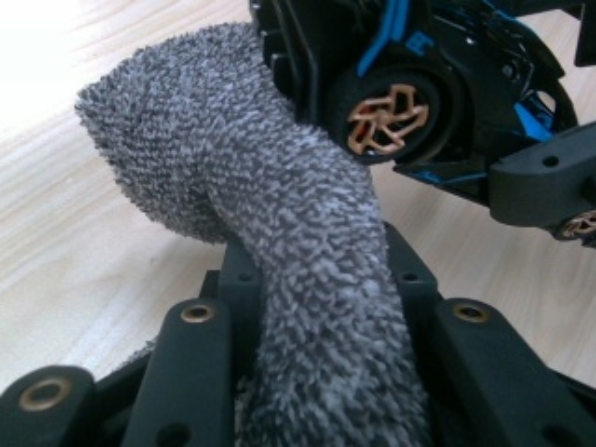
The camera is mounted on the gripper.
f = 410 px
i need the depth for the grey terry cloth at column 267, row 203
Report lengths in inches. 3.0 in.
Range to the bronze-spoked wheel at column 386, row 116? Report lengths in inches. 3.5 in.
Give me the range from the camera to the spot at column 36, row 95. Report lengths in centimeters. 19.1 cm.
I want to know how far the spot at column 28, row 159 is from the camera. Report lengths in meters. 0.174 m.
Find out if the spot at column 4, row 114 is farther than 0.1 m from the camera Yes.
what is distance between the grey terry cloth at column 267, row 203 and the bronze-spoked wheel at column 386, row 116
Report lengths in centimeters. 3.3 cm.
